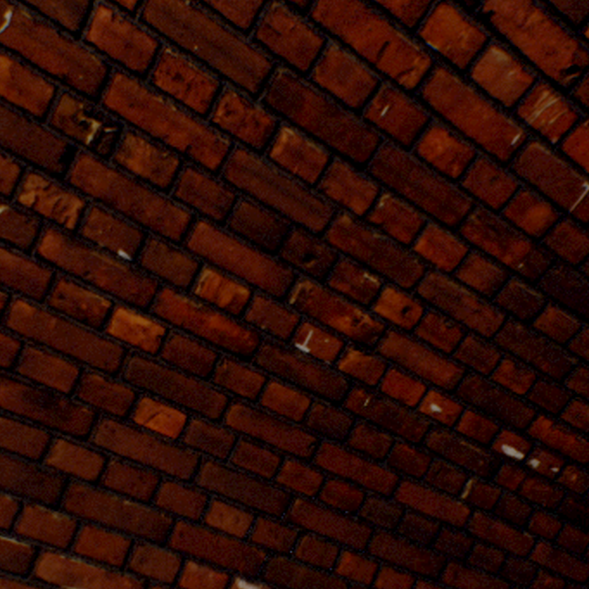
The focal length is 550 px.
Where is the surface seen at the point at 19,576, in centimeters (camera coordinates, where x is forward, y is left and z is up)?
(119, 68, -70)

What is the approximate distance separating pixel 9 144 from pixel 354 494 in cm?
133

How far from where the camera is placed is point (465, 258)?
64.9 inches

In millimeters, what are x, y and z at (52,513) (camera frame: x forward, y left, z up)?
(1255, 613, -554)

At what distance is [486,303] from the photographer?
1711mm

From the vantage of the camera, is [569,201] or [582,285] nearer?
[569,201]

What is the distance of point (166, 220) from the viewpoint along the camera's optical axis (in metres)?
1.37

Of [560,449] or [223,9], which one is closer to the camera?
[223,9]

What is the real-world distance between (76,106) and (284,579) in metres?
1.37

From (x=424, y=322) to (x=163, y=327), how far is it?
0.74 metres

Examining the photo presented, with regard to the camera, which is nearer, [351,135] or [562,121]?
[351,135]

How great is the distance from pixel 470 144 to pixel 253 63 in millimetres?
571

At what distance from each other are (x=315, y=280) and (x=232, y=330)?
0.84 ft

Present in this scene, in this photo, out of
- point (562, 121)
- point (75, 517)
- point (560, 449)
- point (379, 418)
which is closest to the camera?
point (75, 517)

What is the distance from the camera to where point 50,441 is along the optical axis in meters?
1.27

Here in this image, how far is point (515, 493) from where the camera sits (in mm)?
1913

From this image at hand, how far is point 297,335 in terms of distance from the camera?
155cm

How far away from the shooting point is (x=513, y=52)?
57.9 inches

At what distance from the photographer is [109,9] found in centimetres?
123

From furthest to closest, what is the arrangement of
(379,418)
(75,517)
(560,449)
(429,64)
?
(560,449) > (379,418) > (429,64) > (75,517)

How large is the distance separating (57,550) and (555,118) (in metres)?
1.62

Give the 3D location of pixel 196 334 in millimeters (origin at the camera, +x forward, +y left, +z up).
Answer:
(1437, 263, -108)

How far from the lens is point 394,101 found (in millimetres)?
1455
